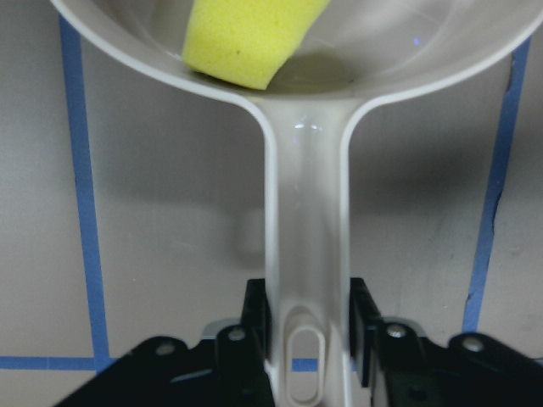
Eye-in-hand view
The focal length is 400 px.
Between the surface at [514, 210] and the surface at [203, 39], what's closest to the camera?
1: the surface at [514, 210] 2: the surface at [203, 39]
=> 2: the surface at [203, 39]
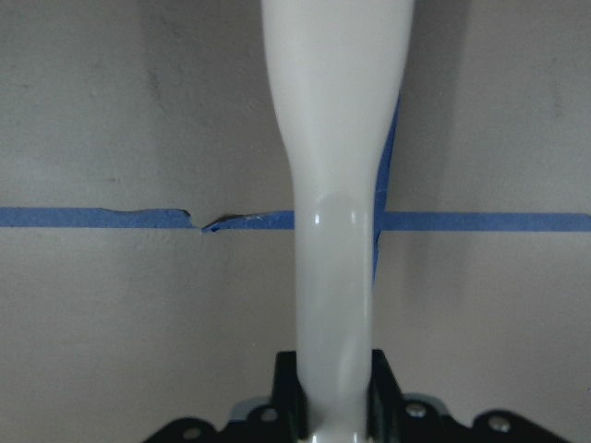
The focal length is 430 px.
Between the surface at [570, 48] and the surface at [570, 195], what's closest to the camera?
1: the surface at [570, 48] 2: the surface at [570, 195]
=> 1: the surface at [570, 48]
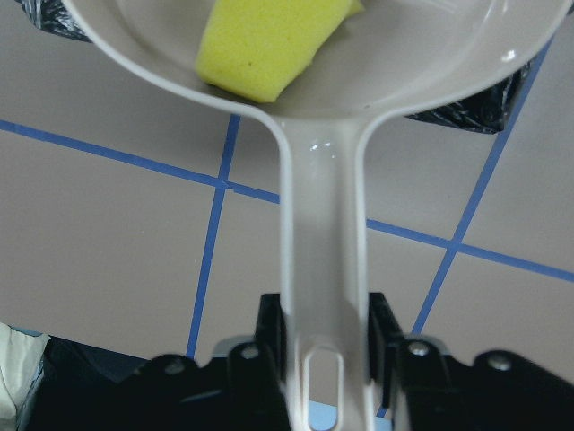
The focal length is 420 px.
Between the surface at [152, 278] and the surface at [273, 40], what's closest to the camera?
1: the surface at [273, 40] 2: the surface at [152, 278]
=> 1: the surface at [273, 40]
